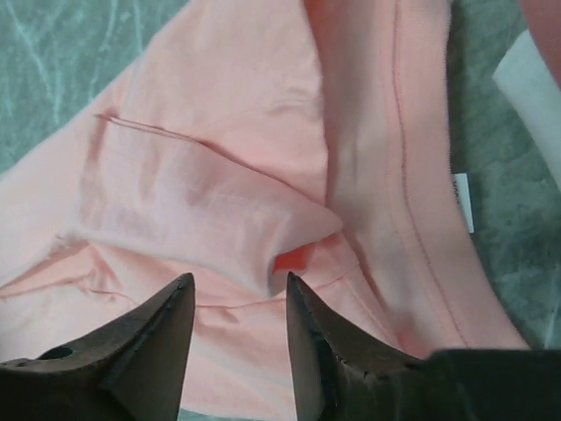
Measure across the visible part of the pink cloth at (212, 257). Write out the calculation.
Physical span ≈ 23.2 cm
Endpoints: (161, 31), (248, 416)
Apparent span = √((248 − 161)² + (416 − 31)²) = 395 px
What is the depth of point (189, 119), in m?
0.218
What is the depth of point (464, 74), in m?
0.152
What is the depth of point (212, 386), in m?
0.263
